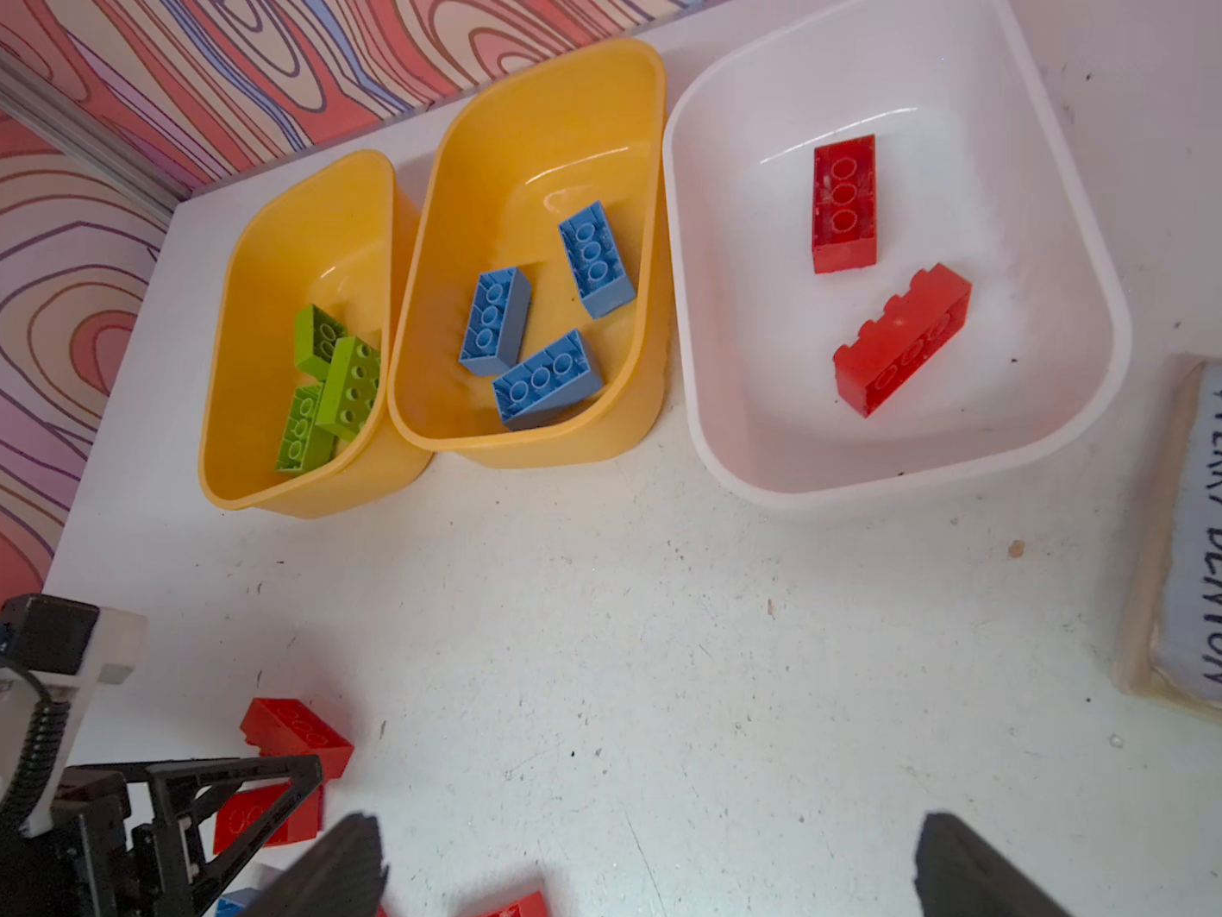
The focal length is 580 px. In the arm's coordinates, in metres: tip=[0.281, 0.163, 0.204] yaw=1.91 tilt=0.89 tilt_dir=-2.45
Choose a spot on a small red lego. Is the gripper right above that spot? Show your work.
Small red lego: pixel (924, 314)
Where the gripper would land: (803, 777)
Error right in the image ≈ 0.078 m
Error up in the image ≈ 0.184 m
Image right, in the arm's axes = (cos(yaw), sin(yaw)) = (cos(1.91), sin(1.91)) = (-0.333, 0.943)
Image up, in the arm's axes = (-sin(yaw), cos(yaw)) = (-0.943, -0.333)
Move = error right × image right + error up × image up = 0.078 × (-0.333, 0.943) + 0.184 × (-0.943, -0.333) = (-0.199, 0.012) m
New position = tip + move = (0.281, 0.163) + (-0.199, 0.012) = (0.082, 0.175) m
Distance to move = √((-0.199)² + 0.012²) = 0.199 m
Lined up (within 0.02 m)? 0.199 ≥ 0.02, so no
